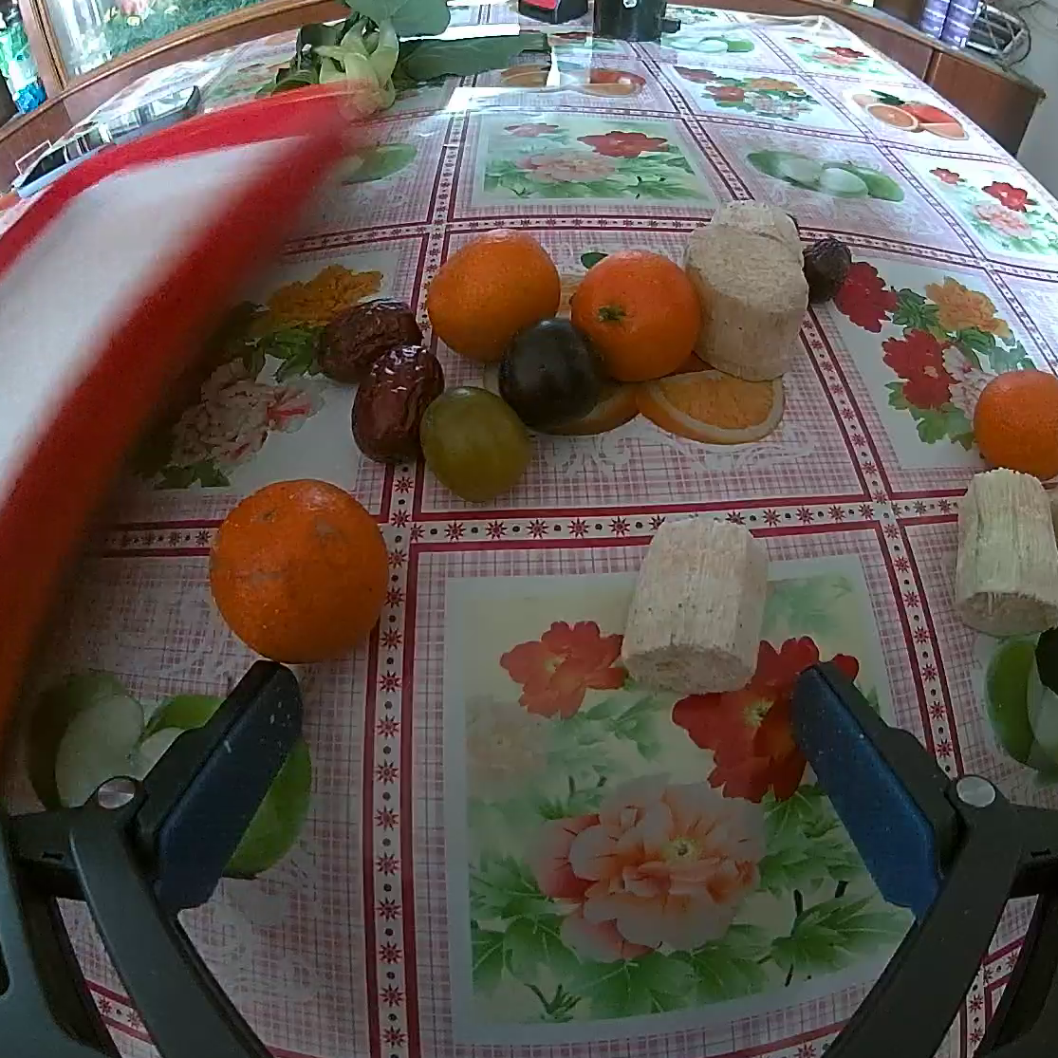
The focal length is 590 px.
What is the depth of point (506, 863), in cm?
9.4
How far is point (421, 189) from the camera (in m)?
0.210
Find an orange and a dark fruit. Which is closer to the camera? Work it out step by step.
Orange: pixel (298, 556), depth ≈ 9.6 cm
Dark fruit: pixel (551, 380), depth ≈ 12.9 cm
Depths: 9.6 < 12.9
Closer: orange
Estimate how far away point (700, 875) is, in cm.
9.2
